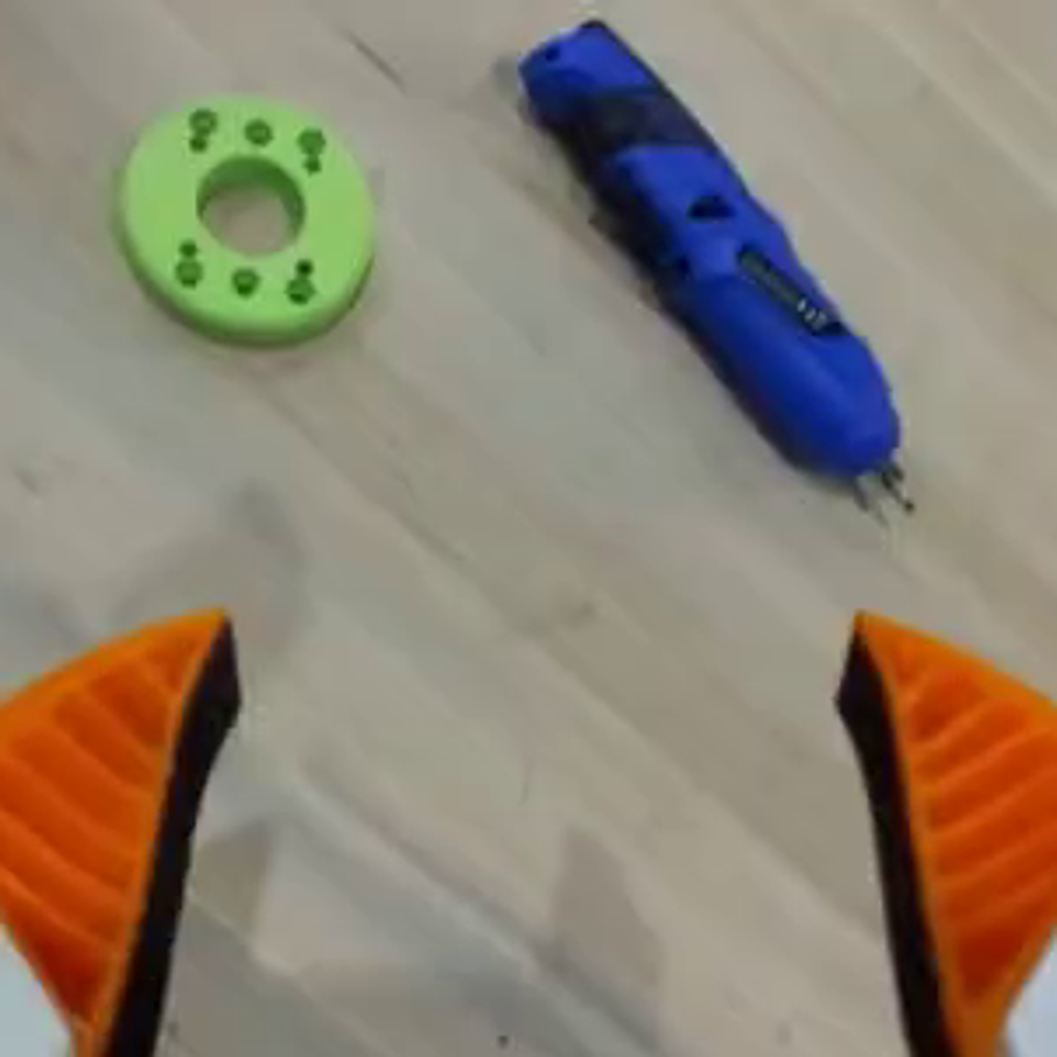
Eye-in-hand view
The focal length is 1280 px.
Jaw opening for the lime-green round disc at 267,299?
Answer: 9.0cm
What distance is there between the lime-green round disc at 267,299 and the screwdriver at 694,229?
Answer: 15.9cm
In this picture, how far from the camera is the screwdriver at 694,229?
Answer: 47.6cm
